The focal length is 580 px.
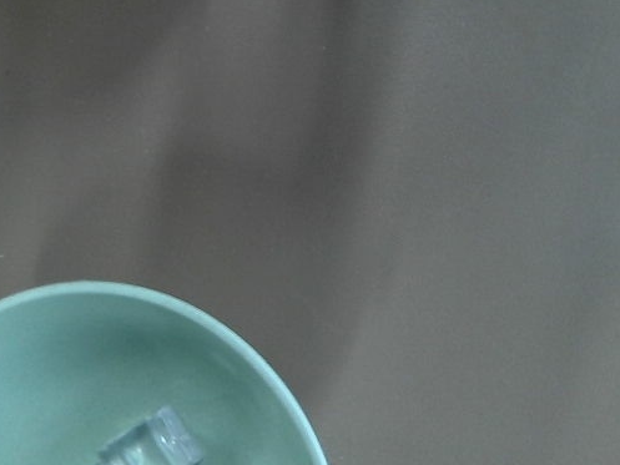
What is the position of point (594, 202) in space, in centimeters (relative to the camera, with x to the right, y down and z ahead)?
(11.4, -1.2, 23.7)

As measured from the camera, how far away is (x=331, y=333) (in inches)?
9.49

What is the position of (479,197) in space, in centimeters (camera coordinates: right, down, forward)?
(6.9, -1.4, 23.7)

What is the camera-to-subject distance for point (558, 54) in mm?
234

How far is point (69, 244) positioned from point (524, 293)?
19.0cm

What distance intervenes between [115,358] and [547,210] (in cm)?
17.5

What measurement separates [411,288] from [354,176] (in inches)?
2.03

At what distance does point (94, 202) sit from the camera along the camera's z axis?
0.239m

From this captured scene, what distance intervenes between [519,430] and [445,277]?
0.070 metres

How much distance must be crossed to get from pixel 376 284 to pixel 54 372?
0.125 metres

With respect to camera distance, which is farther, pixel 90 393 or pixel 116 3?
pixel 116 3

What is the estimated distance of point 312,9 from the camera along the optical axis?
23.3 cm

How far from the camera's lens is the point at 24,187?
239 millimetres

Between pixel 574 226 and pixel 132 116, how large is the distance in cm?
18.6

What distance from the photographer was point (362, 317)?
0.241 metres

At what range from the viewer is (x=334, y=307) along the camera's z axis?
241 mm

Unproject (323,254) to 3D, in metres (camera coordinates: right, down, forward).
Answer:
(0.006, 0.009, 0.239)

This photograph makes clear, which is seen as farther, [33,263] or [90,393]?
[33,263]

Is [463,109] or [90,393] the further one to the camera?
[463,109]

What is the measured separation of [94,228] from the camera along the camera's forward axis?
0.240 metres

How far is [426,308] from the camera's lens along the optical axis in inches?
9.46
